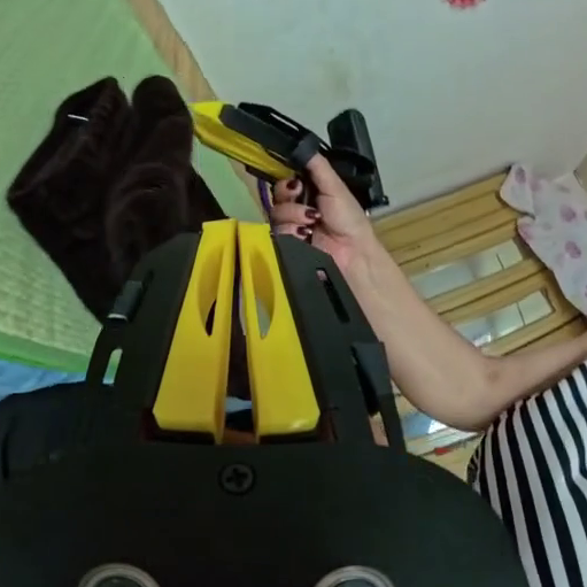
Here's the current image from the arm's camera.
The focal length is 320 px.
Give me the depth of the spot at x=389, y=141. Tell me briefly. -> 1.56 m, roughly.
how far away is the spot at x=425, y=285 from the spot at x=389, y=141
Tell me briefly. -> approx 0.96 m
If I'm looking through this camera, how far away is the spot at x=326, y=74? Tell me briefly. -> It's roughly 1.09 m from the lens.
